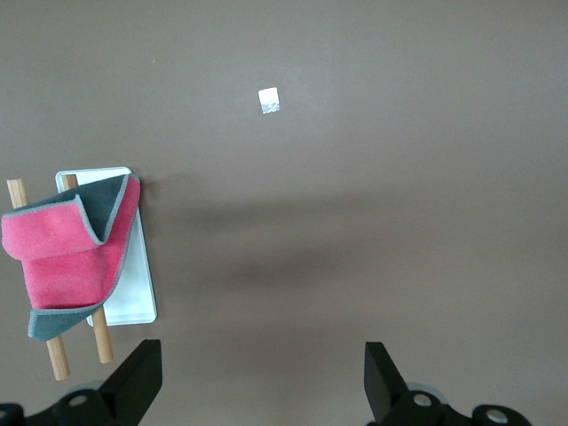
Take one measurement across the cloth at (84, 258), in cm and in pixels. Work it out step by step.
Actual size ~ 14.0 cm
Opposite edges: (65, 192), (98, 307)
Apparent size = sqrt((98 - 65)**2 + (307 - 192)**2) = 120 px
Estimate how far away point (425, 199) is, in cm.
50.5
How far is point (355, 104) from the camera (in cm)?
47.6
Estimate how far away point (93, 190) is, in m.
0.400
